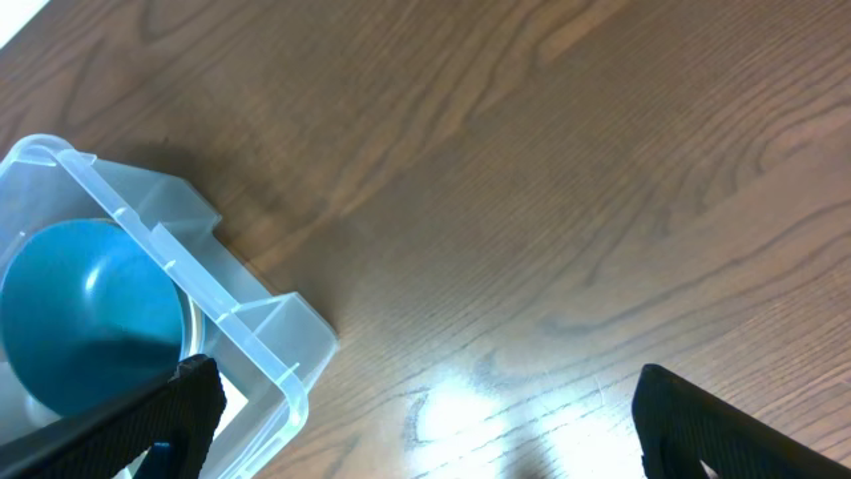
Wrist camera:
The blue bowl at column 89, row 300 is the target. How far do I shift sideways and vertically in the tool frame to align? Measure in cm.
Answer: 31.6 centimetres left, then 15.0 centimetres down.
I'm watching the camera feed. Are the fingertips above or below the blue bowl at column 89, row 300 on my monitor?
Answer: Below.
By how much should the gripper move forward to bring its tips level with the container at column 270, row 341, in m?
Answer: ~0.186 metres.
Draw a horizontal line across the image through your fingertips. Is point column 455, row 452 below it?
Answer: Yes.
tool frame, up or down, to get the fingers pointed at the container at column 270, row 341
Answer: Down.
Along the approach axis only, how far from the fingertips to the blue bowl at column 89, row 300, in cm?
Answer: ~27.0 centimetres.
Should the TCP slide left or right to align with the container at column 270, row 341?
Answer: Left.
